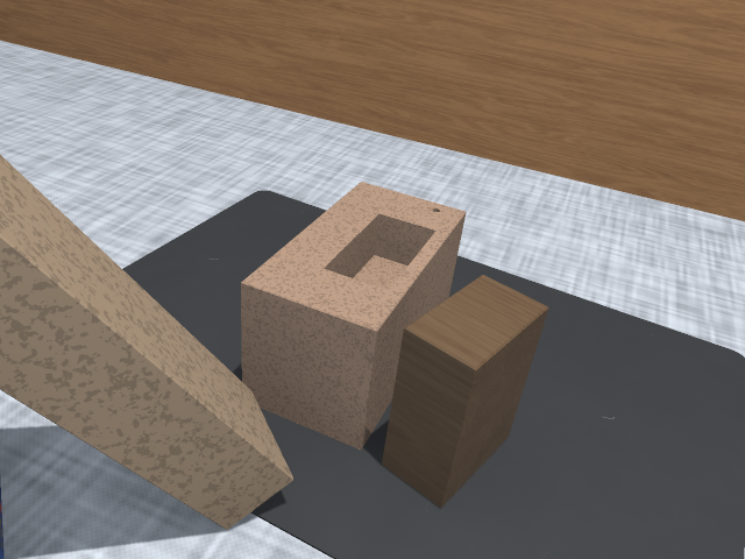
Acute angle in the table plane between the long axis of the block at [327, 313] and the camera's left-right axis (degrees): 66 deg
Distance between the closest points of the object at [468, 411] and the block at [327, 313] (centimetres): 1.2cm
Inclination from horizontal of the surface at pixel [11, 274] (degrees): 90 deg
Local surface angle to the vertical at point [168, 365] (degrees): 32 deg
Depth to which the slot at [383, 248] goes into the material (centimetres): 2.6cm
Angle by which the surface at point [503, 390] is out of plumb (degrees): 0 deg
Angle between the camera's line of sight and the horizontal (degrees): 33 deg
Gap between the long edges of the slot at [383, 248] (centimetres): 3.2cm
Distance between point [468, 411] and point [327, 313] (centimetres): 6.9cm
